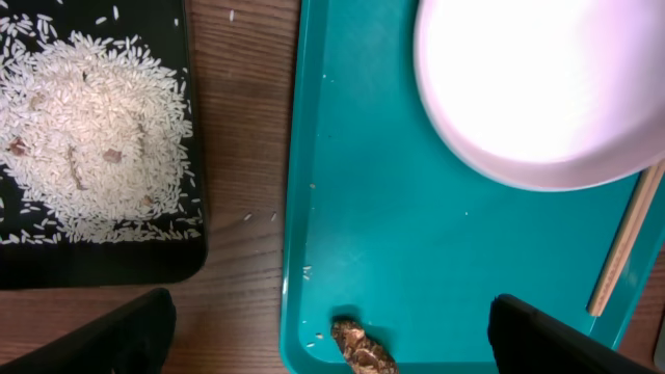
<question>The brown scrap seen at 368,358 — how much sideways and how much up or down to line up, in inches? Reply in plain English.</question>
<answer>About 1.1 inches to the right and 6.5 inches down.</answer>
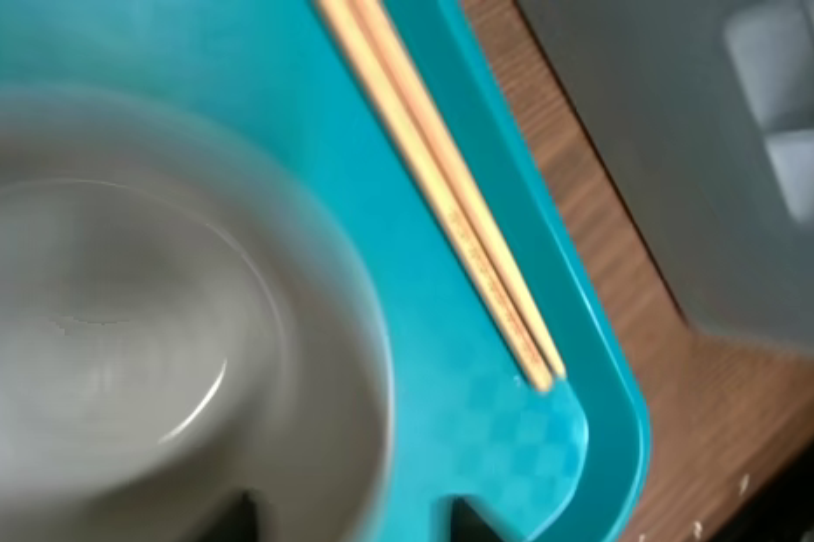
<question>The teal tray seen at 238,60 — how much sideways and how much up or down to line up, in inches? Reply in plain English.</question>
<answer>About 1.1 inches to the left and 2.7 inches up.</answer>
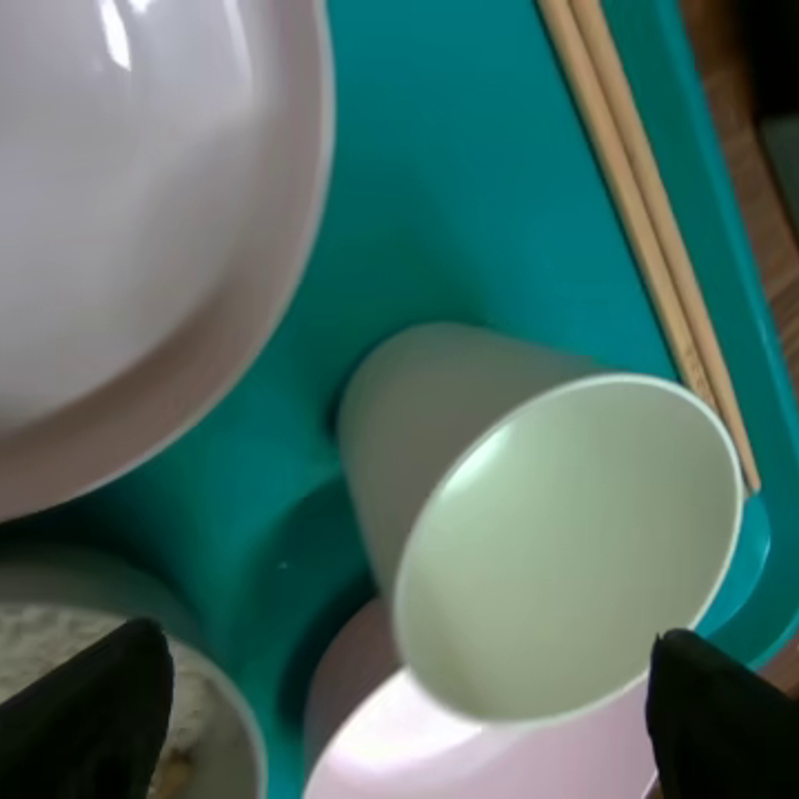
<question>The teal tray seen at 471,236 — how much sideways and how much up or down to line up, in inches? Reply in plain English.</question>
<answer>About 0.7 inches to the right and 1.0 inches up.</answer>
